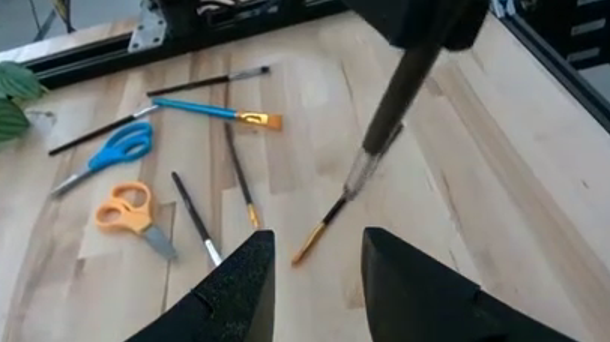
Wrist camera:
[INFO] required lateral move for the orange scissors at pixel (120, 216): left
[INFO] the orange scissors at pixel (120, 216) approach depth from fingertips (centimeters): 29.8
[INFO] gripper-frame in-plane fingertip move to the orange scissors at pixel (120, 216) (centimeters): 14.8 to the left, then 13.9 down
